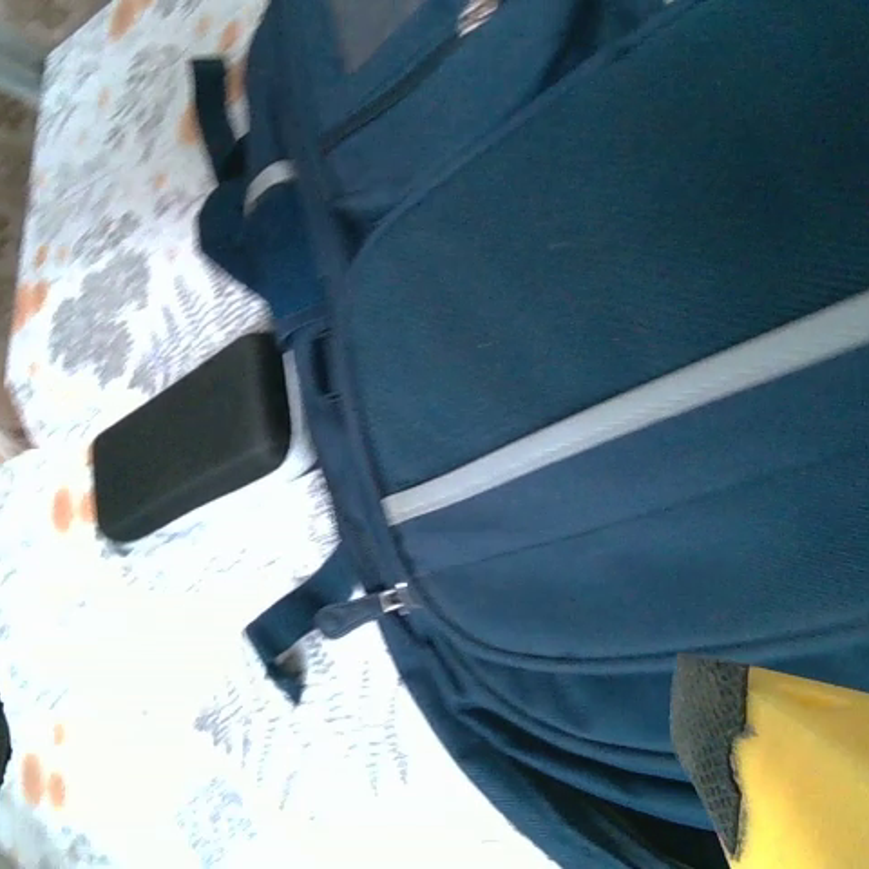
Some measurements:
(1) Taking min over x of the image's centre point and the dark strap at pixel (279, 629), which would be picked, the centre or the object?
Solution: The object
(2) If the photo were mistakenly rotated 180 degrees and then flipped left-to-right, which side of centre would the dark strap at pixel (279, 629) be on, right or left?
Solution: Left
